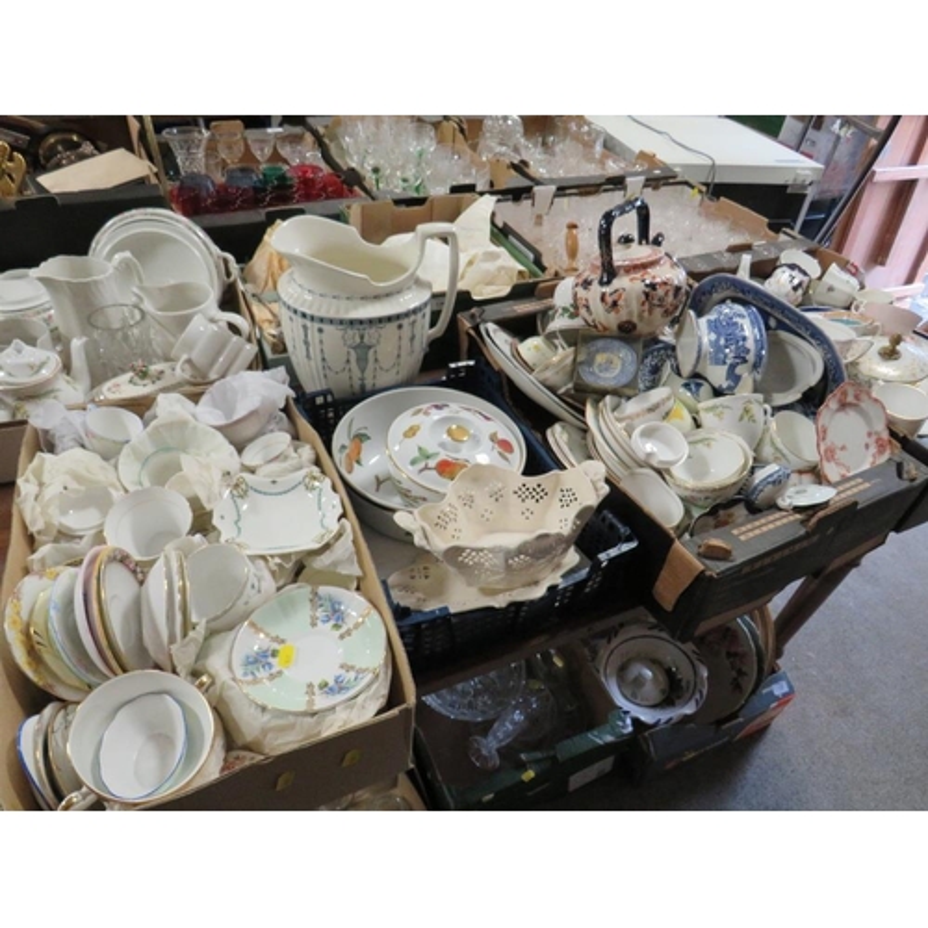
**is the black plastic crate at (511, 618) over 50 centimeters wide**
No.

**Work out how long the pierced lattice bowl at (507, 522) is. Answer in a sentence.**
That's around 24.5 centimeters.

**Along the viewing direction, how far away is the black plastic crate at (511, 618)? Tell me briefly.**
116.3 centimeters from the camera.

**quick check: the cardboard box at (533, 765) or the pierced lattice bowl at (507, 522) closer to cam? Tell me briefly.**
The pierced lattice bowl, it seems.

